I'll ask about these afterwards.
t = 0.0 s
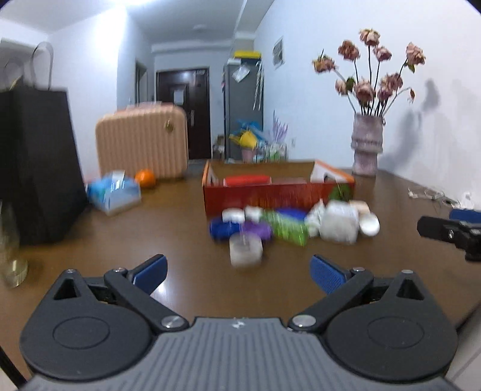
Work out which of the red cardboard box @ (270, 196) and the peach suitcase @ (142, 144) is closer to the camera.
the red cardboard box
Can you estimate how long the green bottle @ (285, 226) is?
79 millimetres
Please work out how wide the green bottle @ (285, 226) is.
39 millimetres
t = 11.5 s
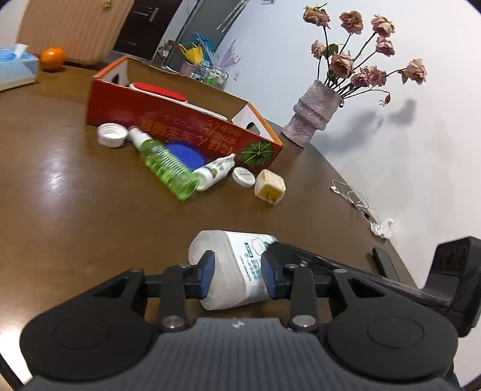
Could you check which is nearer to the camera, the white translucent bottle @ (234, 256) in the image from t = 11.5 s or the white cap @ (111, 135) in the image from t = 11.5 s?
the white translucent bottle
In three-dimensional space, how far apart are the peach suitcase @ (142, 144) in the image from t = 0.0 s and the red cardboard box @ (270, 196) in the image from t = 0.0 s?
441 millimetres
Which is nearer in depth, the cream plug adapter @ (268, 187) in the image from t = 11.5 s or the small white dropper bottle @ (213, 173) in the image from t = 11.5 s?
the small white dropper bottle
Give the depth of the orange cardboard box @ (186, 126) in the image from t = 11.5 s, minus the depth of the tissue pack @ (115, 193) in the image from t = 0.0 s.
-154 millimetres
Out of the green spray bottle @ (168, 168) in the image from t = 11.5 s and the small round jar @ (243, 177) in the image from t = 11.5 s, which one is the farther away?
the small round jar
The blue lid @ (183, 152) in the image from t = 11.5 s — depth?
311 millimetres
